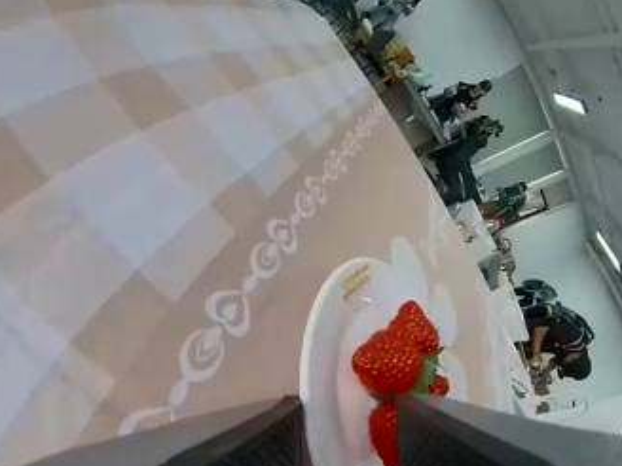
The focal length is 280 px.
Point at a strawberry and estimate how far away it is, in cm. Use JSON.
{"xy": [410, 321], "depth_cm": 15.2}
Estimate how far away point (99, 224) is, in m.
0.07
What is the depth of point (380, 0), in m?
3.72
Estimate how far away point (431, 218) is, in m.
0.36
